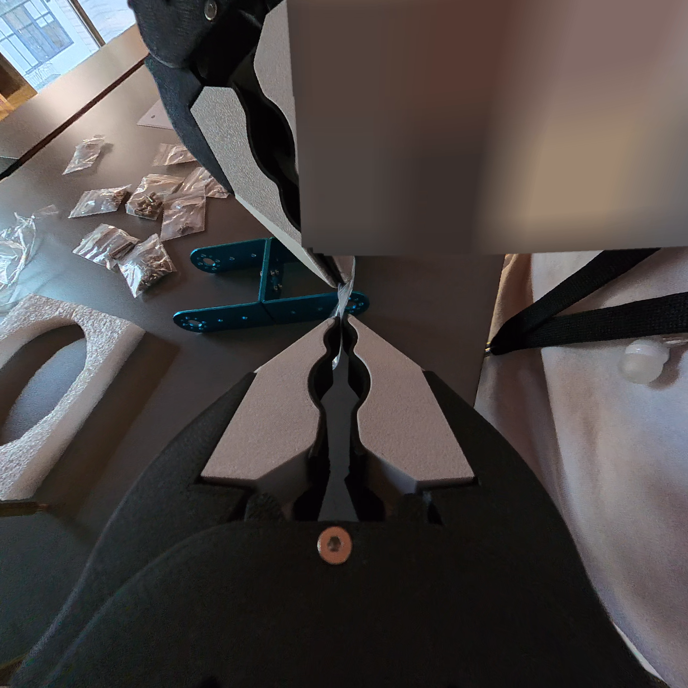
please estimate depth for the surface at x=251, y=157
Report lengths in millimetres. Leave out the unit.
126
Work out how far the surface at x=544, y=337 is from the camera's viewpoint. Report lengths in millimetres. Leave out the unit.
156
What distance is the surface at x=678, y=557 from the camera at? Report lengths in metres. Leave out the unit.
0.101
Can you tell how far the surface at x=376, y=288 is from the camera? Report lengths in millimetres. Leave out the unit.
197
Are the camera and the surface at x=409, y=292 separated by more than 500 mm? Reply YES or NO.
NO
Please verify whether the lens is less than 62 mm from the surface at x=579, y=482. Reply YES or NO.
NO
